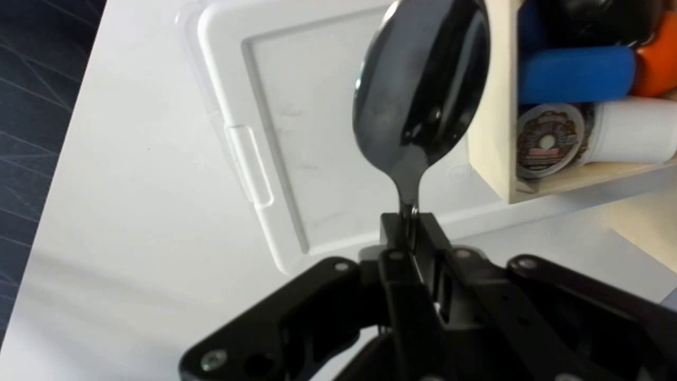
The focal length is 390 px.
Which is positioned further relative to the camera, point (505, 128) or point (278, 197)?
point (278, 197)

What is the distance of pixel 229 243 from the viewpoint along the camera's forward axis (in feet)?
1.43

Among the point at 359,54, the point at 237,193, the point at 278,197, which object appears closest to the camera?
the point at 359,54

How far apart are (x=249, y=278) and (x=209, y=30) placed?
30.4 cm

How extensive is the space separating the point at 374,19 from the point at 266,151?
10.8cm

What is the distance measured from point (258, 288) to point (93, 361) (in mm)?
232

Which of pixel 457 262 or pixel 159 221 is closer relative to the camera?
pixel 457 262

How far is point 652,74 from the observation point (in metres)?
0.22

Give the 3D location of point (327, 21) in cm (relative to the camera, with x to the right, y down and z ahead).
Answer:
(-0.8, -10.3, 23.5)

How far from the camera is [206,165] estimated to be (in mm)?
394

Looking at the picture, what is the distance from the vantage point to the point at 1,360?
1.542ft

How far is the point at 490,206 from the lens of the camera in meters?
0.31

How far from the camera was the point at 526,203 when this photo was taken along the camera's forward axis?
0.31m

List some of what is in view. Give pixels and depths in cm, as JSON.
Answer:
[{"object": "silver spoon", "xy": [420, 84], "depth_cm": 12.9}]

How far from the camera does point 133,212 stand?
0.41 metres

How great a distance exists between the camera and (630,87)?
9.09 inches

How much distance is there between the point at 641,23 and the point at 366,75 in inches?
7.17

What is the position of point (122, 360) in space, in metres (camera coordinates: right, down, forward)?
(-0.276, 0.213, 0.492)
